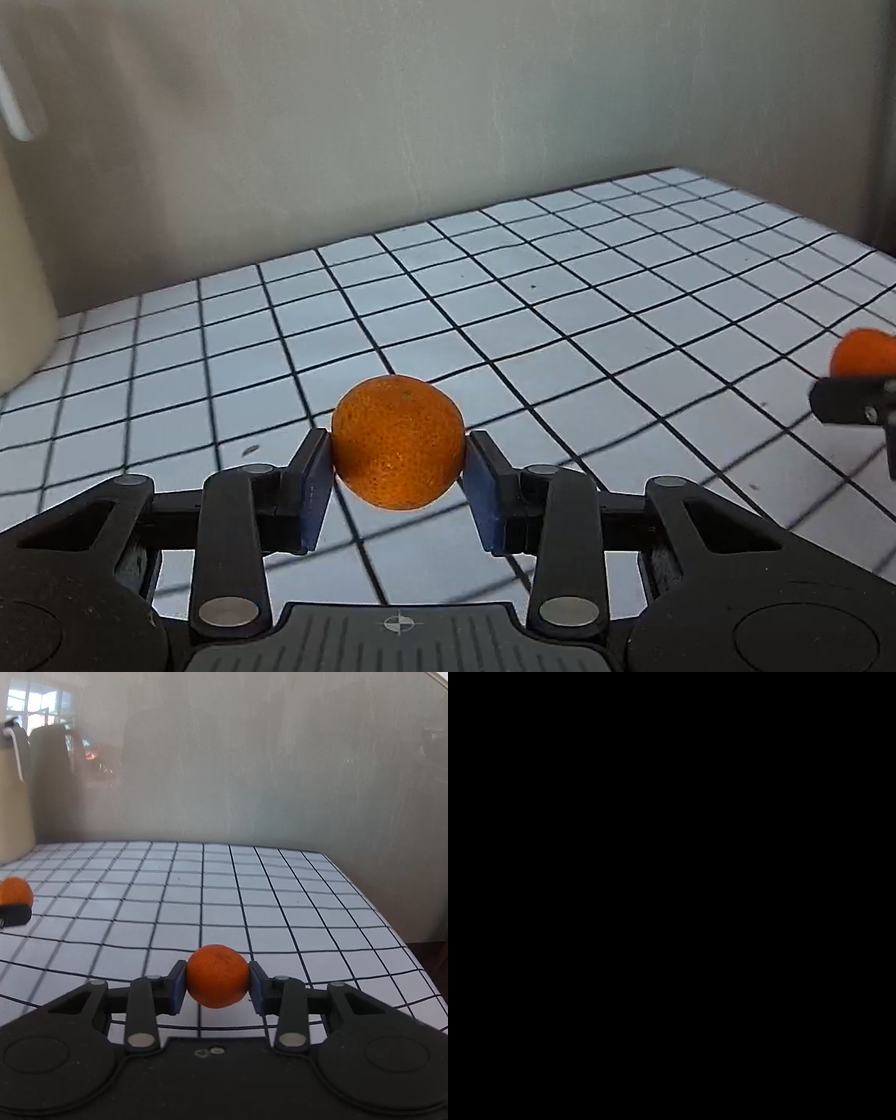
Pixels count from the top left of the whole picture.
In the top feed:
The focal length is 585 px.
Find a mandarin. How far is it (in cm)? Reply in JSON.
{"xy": [398, 442], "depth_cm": 14.1}
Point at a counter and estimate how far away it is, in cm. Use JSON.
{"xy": [595, 297], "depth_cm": 34.7}
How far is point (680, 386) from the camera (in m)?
0.263
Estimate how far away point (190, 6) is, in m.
0.375
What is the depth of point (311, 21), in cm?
41.1
